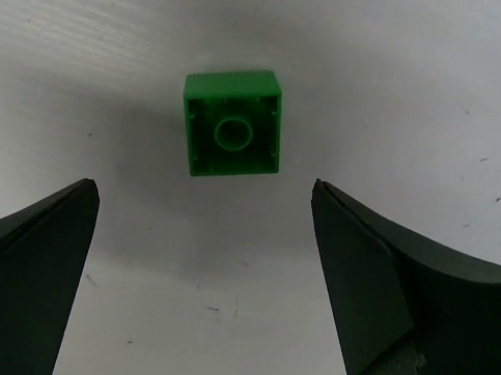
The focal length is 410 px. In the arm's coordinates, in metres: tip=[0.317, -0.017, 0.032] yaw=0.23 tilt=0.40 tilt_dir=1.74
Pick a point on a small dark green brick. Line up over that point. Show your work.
Small dark green brick: pixel (232, 123)
Going straight down, the gripper lands at: (204, 158)
Offset right in the picture ≈ 0.010 m
Offset up in the picture ≈ 0.025 m
Picture right, in the arm's axes = (cos(yaw), sin(yaw)) = (cos(0.23), sin(0.23)) = (0.974, 0.228)
Picture up, in the arm's axes = (-sin(yaw), cos(yaw)) = (-0.228, 0.974)
Move = offset right · picture right + offset up · picture up = 0.010 · (0.974, 0.228) + 0.025 · (-0.228, 0.974) = (0.004, 0.027) m
New position = tip + move = (0.317, -0.017) + (0.004, 0.027) = (0.321, 0.010) m
Distance to move = √(0.004² + 0.027²) = 0.027 m
Lined up before the move (within 0.02 m)? 0.027 ≥ 0.02, so no
